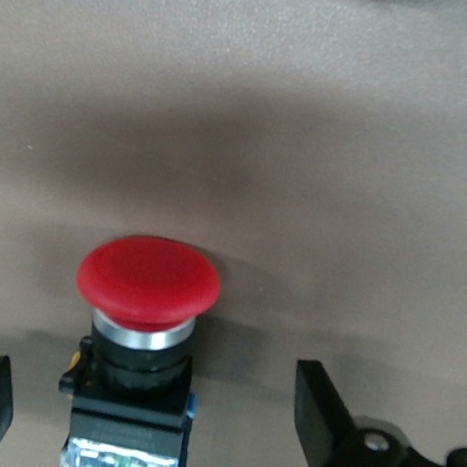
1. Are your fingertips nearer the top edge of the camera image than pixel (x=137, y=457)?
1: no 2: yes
2
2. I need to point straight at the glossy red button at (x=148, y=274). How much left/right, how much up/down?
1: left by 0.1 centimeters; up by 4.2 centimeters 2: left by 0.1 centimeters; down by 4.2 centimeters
1
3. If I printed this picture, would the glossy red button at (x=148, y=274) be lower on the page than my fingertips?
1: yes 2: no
2
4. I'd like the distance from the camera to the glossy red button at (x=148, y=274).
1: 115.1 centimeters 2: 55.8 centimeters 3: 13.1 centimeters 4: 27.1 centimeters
3
